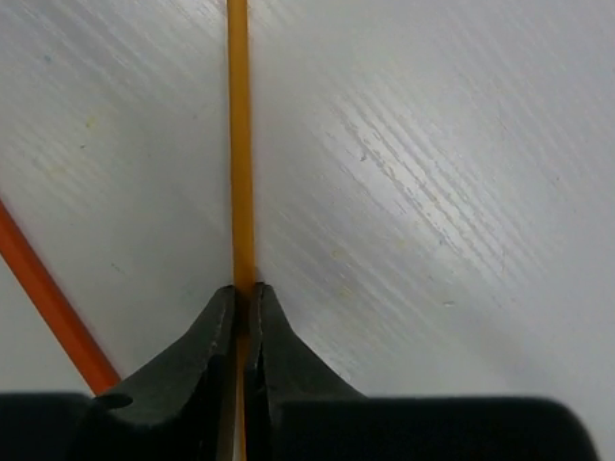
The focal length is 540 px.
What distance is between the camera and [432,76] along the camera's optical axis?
146mm

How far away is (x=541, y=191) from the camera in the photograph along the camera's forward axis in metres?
0.161

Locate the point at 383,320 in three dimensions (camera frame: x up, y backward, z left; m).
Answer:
(-0.027, -0.165, -0.023)

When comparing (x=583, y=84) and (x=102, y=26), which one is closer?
(x=102, y=26)

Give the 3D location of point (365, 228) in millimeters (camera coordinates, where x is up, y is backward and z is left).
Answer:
(1, -156, -16)

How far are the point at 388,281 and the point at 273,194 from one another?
1.72 inches

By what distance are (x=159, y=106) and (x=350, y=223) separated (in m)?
0.062

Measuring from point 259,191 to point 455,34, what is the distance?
6.6 cm

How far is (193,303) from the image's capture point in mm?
154

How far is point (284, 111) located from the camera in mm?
143

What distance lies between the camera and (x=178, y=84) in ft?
0.448

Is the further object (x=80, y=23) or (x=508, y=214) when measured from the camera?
(x=508, y=214)

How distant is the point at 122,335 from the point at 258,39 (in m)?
0.092

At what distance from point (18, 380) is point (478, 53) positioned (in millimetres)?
161

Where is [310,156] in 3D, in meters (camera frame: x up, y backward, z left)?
(0.020, -0.147, -0.001)

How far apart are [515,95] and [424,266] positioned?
0.177 feet

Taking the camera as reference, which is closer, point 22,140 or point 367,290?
point 22,140

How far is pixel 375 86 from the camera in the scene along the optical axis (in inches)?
5.69

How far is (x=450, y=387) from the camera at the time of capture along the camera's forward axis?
0.576 ft

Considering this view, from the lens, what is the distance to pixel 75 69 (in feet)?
0.431

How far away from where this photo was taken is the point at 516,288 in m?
0.168
